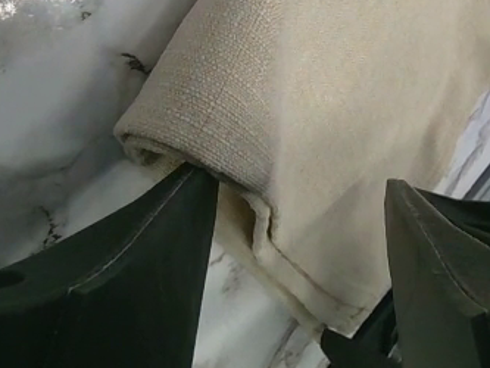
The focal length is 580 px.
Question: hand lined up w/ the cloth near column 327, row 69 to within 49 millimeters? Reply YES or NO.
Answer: YES.

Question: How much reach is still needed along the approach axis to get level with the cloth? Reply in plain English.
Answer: The approach depth from the fingertips to the cloth is about 70 millimeters.

